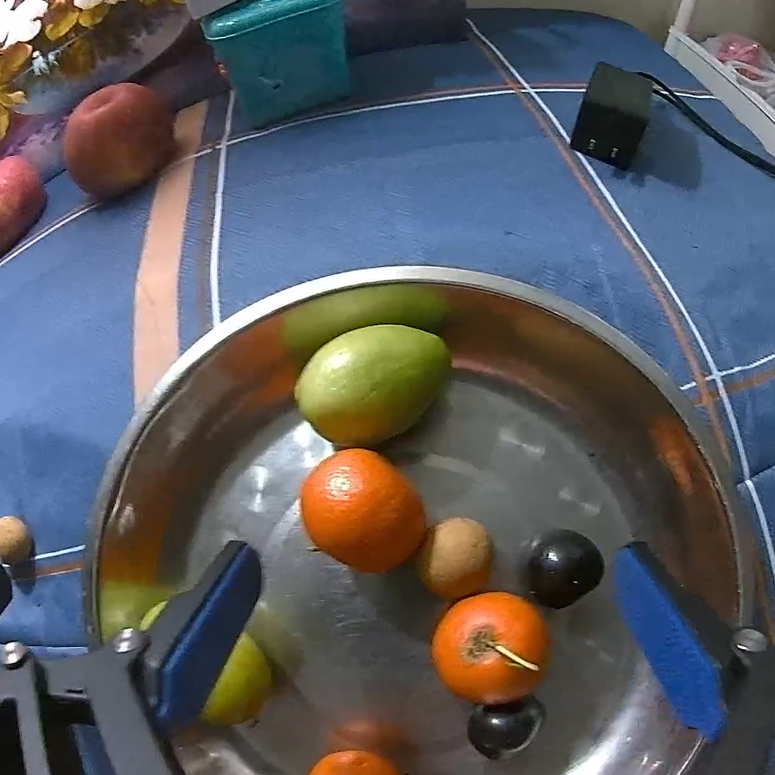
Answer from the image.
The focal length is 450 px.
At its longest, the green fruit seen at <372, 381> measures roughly 5.3 centimetres.
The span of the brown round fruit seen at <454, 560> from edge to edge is 2.3 centimetres.
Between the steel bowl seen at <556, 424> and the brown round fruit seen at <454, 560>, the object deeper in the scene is the steel bowl.
